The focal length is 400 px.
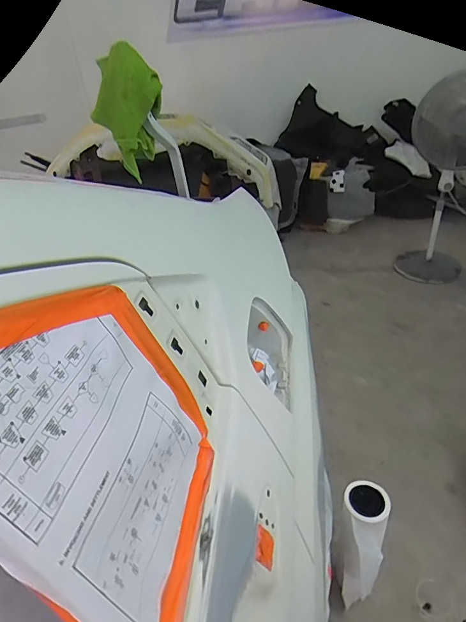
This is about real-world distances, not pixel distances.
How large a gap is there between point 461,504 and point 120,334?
1582mm

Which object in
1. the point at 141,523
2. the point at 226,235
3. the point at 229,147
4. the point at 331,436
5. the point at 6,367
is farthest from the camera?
the point at 229,147

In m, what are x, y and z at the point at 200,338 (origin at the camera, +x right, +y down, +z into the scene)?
(-0.042, 0.036, 0.515)

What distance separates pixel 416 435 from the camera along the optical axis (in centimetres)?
179.2

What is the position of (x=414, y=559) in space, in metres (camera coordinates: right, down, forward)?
(0.632, 0.863, 1.385)

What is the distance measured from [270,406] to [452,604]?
1.136 meters

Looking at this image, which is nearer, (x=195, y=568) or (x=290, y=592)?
(x=195, y=568)

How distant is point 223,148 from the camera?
2.654 m

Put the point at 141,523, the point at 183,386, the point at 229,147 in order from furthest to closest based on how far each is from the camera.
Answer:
the point at 229,147, the point at 183,386, the point at 141,523

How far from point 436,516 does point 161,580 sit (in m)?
1.486

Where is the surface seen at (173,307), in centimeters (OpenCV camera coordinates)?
(-7.1, -0.4, 47.6)

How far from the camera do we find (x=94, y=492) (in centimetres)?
27.2

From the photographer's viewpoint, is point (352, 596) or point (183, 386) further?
point (352, 596)

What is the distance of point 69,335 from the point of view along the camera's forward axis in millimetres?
309

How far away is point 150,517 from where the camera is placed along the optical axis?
0.328 m

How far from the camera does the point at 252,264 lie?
3.350ft

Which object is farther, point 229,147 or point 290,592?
point 229,147

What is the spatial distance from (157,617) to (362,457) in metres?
1.656

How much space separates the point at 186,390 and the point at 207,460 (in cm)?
7.8

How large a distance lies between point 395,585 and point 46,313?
4.749ft

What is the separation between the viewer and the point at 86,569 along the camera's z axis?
251 millimetres

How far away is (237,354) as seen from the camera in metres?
0.566

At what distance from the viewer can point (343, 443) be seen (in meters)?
1.787
